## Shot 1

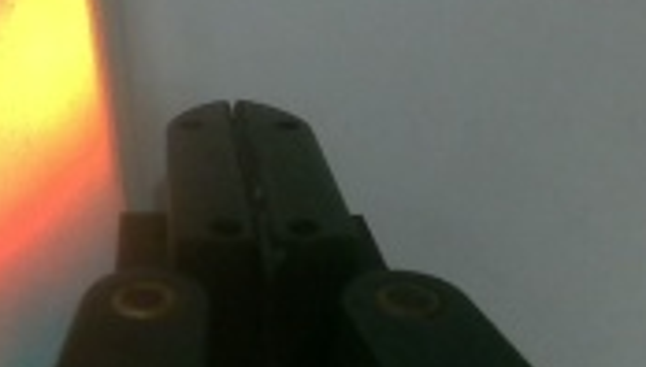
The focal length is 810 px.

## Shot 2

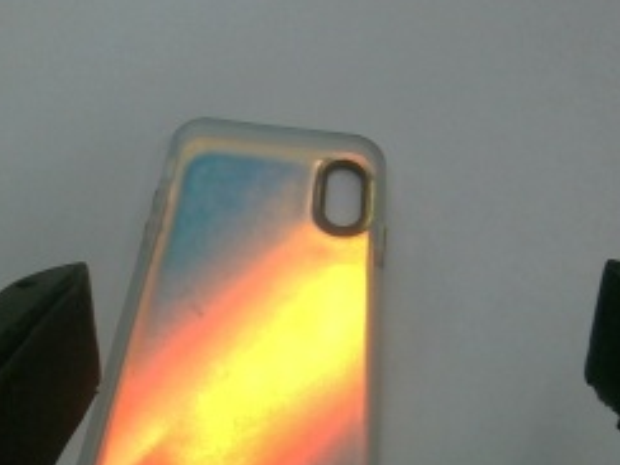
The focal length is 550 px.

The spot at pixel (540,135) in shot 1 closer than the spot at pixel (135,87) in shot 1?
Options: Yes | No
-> No
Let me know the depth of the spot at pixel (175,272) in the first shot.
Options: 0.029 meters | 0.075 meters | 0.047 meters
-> 0.075 meters
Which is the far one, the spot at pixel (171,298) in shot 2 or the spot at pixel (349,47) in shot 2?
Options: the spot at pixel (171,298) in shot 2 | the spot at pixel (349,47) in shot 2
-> the spot at pixel (349,47) in shot 2
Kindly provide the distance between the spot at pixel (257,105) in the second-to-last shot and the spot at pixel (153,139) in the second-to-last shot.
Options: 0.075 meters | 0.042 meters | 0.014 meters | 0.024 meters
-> 0.014 meters
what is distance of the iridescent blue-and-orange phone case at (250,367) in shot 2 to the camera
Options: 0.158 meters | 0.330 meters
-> 0.158 meters
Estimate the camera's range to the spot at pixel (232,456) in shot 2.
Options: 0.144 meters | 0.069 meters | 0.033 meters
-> 0.144 meters
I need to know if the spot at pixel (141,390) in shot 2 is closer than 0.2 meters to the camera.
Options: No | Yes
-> Yes
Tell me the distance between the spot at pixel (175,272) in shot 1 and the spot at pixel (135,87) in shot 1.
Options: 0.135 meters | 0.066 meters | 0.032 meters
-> 0.032 meters
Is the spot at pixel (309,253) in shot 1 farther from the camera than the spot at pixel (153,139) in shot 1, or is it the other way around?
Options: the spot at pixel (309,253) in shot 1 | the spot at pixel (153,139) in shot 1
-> the spot at pixel (153,139) in shot 1
